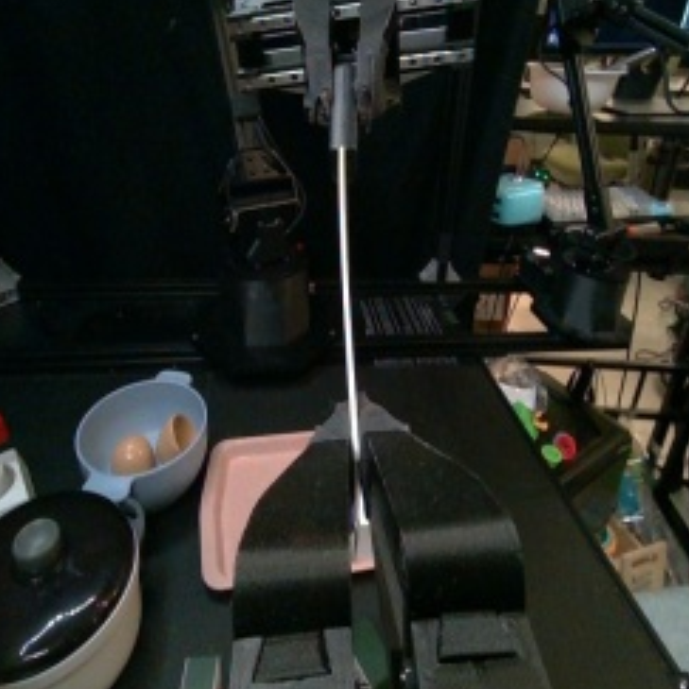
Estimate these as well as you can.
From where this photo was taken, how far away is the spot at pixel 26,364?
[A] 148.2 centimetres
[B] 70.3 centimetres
B
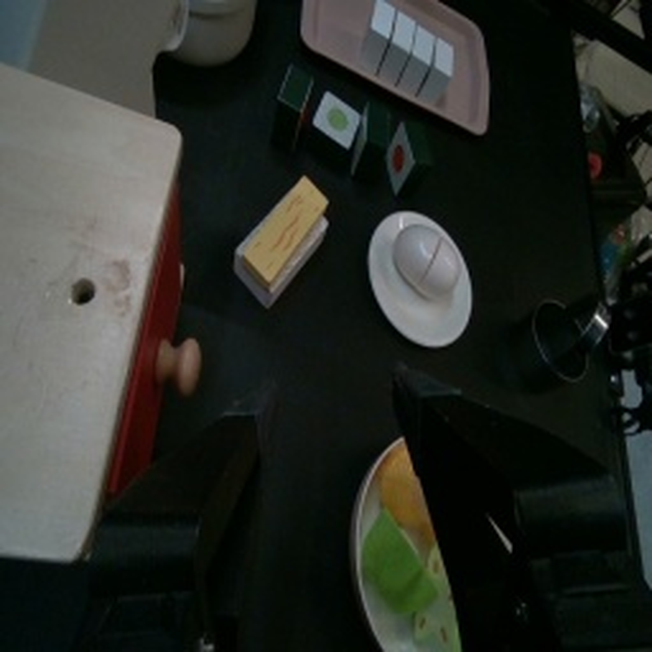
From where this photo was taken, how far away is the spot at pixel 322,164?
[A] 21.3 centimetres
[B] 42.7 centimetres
B
